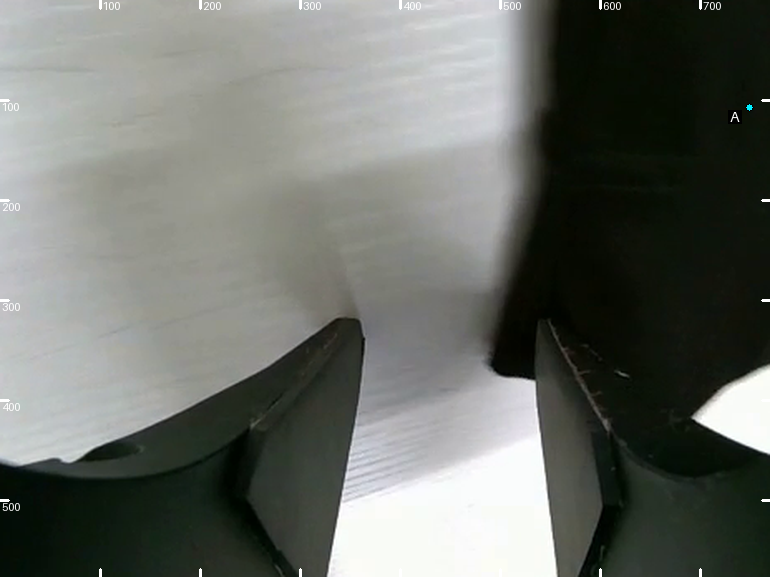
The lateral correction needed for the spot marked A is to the right.
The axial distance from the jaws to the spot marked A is 3.8 centimetres.
